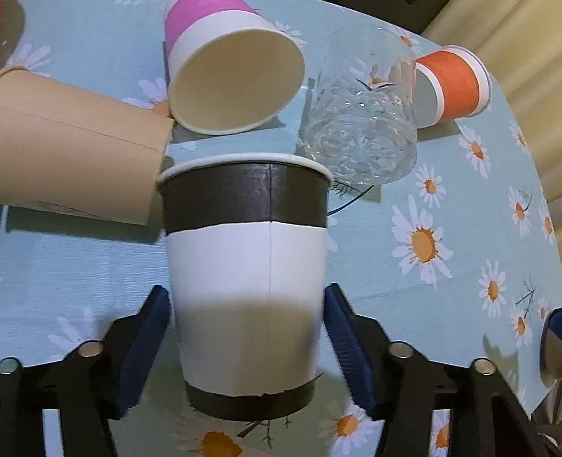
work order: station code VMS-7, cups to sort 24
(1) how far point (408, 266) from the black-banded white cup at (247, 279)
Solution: 143 mm.
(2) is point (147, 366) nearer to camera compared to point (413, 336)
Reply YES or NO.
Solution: YES.
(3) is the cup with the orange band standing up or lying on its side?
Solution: it's lying on its side.
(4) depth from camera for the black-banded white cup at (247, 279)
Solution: 94 mm.
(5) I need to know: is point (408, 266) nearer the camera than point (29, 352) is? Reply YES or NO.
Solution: NO.
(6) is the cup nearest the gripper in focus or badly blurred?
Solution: mostly in focus
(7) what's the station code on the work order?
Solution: the station code is VMS-7.
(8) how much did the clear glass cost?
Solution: can't tell from the photo
